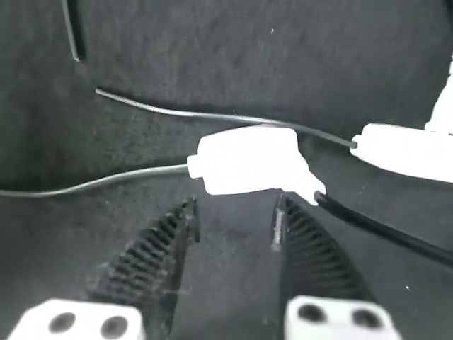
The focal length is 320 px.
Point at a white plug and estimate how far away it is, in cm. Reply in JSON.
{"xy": [258, 157], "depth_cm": 15.3}
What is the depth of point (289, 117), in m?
0.170
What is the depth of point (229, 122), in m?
0.171
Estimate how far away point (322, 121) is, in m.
0.170
